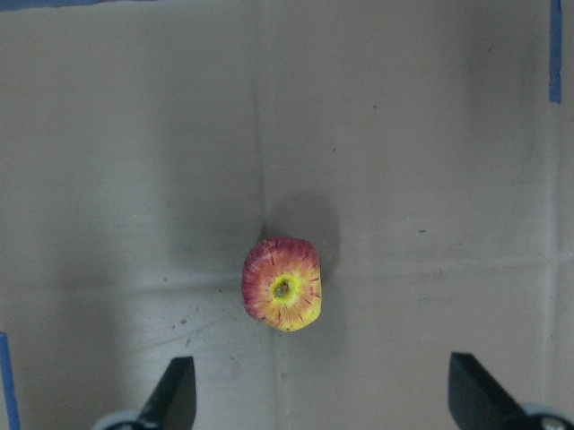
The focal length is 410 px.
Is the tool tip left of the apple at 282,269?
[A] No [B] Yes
A
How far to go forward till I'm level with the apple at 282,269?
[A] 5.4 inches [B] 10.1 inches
A
